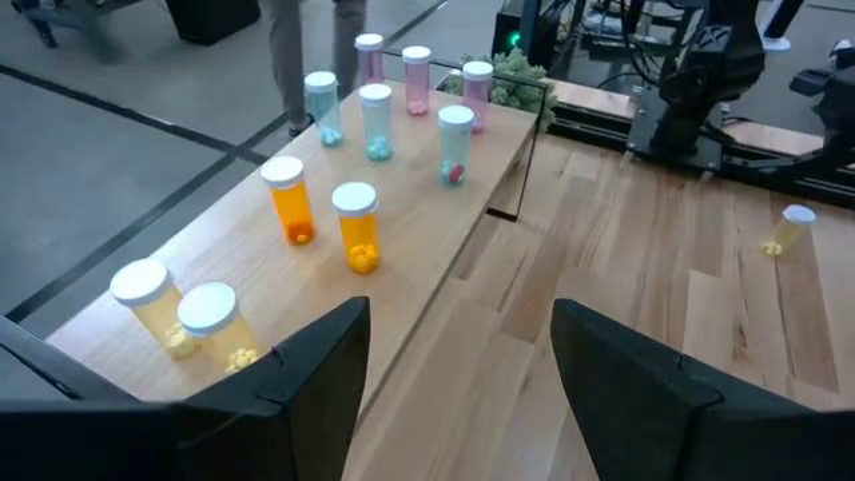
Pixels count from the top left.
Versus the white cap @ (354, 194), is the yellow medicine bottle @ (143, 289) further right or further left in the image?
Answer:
left
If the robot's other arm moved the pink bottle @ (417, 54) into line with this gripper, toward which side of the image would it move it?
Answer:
right
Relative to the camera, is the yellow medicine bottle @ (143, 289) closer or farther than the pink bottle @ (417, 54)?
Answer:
closer
